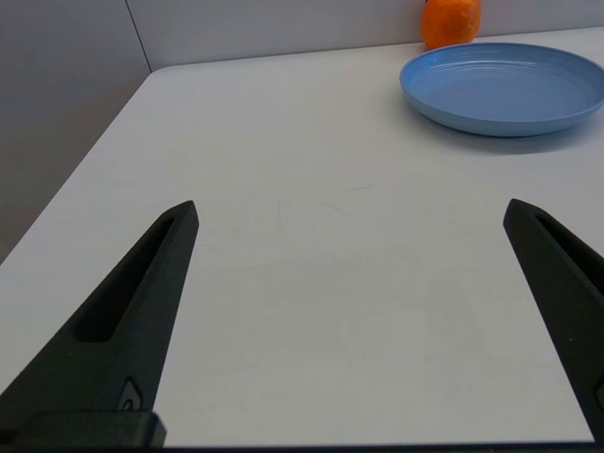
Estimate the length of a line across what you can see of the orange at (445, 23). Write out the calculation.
Actual span: about 7.3 cm
Edges: (420, 23), (480, 23)
Span in the image = 480 - 420 = 60 px
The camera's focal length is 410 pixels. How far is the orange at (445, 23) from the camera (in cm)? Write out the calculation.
Distance from the camera = focal length * actual span / span in the image = 410 * 7.3 / 60 = 49.9 cm
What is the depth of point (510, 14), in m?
0.56
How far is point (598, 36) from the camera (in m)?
0.55
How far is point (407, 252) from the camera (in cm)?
27.4
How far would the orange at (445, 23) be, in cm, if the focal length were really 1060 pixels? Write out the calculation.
Distance from the camera = focal length * actual span / span in the image = 1060 * 7.3 / 60 = 129.0 cm
